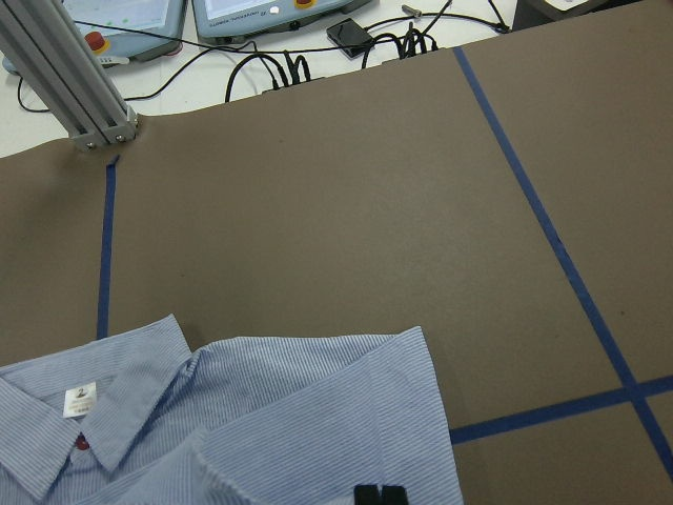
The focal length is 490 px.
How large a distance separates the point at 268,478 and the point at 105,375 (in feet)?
0.538

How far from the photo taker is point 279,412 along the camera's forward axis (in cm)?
36.6

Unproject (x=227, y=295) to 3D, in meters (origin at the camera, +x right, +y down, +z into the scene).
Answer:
(-0.097, 0.039, 0.426)

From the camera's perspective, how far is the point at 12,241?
48.8cm

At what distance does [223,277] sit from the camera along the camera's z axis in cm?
43.6

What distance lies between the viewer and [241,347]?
1.302ft

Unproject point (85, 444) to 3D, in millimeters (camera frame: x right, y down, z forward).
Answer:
(-191, 146, 367)

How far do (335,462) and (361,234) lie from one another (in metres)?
0.192

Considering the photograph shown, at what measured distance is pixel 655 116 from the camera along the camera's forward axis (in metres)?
0.468

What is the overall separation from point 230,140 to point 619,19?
45.5cm

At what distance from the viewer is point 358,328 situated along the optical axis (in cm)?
39.5

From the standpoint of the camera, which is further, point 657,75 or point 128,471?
point 657,75

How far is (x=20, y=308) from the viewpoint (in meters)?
0.446

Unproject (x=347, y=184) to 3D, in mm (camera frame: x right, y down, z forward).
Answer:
(9, -64, 472)

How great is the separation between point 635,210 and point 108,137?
1.709 ft

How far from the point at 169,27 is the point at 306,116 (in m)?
0.396

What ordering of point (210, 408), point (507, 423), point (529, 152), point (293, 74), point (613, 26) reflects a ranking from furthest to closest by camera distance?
point (293, 74), point (613, 26), point (529, 152), point (210, 408), point (507, 423)

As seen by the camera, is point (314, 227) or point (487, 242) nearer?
point (487, 242)

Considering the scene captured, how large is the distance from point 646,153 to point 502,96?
146 millimetres

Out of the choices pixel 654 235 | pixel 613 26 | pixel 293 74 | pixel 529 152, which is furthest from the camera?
pixel 293 74

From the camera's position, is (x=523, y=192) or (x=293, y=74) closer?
(x=523, y=192)

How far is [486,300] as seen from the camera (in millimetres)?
394

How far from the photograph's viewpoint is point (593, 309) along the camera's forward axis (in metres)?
0.378
